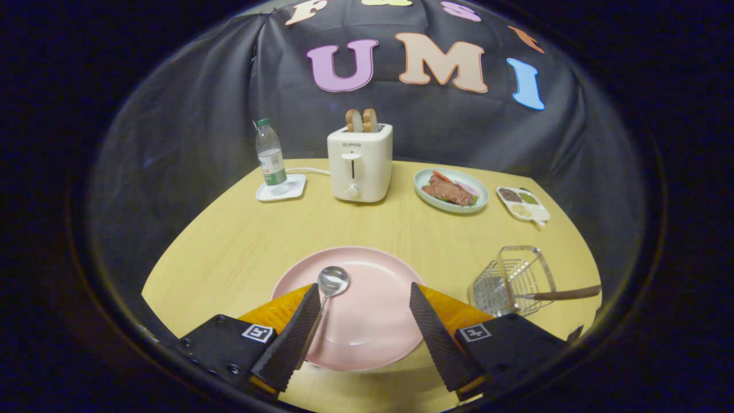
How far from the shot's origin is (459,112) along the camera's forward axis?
541 millimetres

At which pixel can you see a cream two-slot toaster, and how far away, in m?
(360, 163), 0.359 m

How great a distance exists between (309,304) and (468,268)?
263 mm

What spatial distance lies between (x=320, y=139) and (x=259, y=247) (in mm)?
578

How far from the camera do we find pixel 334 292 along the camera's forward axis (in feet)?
0.782

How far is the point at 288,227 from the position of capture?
0.362m

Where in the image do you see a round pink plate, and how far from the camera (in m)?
(373, 321), 0.205 m

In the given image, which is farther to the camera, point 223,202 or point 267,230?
point 223,202

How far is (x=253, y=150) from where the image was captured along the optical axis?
0.763m

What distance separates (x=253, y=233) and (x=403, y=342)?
36.4 centimetres

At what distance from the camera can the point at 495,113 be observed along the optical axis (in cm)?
49.9

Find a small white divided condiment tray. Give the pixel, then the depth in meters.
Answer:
(522, 203), 0.389 meters

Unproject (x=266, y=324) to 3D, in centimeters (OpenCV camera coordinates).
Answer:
(-5.7, 7.0, 7.3)

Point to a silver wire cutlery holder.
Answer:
(510, 281)

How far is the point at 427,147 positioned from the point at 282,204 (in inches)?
22.19

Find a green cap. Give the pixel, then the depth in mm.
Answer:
(264, 123), 349 mm

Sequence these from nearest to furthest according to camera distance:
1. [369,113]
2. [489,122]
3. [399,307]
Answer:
[399,307] → [369,113] → [489,122]

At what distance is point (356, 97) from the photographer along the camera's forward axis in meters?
0.571

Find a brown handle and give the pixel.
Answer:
(565,294)

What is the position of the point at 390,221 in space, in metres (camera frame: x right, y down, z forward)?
(0.039, 0.018, 0.375)

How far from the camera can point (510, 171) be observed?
62.4cm

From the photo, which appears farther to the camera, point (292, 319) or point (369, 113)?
point (369, 113)

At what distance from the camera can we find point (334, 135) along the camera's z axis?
35.0 centimetres
